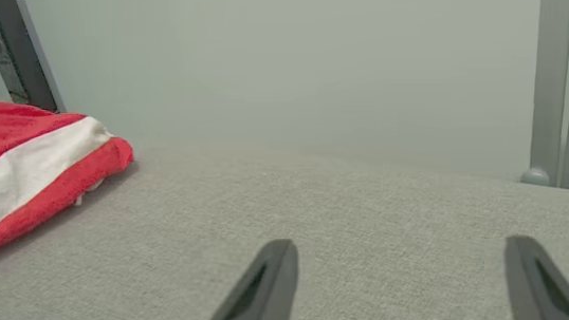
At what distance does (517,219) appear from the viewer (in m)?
0.322

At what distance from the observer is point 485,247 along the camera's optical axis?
0.972 feet

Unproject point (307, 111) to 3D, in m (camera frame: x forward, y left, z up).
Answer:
(0.829, -0.038, 0.074)

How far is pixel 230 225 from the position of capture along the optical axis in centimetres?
37.3

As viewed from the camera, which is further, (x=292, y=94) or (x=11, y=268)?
(x=292, y=94)

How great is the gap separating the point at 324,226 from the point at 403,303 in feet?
0.329

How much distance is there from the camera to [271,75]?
0.844 m

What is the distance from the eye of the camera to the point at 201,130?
0.985 meters

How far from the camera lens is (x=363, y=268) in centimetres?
29.8

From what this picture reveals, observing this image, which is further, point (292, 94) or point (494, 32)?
point (292, 94)

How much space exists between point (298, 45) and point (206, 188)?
1.332 feet

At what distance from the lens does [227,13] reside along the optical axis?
2.768ft

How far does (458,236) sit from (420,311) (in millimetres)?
79

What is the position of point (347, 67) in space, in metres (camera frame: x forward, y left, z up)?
(0.755, -0.091, 0.132)

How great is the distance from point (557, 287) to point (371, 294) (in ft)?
0.653

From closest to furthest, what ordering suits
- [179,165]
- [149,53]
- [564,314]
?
[564,314], [179,165], [149,53]

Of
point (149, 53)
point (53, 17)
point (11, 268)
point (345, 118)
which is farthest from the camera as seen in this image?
point (53, 17)

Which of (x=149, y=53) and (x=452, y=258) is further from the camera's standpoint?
(x=149, y=53)

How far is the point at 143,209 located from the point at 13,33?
90.1 cm

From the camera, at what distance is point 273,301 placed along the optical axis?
9.2 centimetres

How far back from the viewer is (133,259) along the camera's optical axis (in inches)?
14.02

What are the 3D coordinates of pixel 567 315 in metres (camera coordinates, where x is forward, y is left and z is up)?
(0.077, -0.046, -0.025)

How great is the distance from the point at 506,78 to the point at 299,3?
306mm
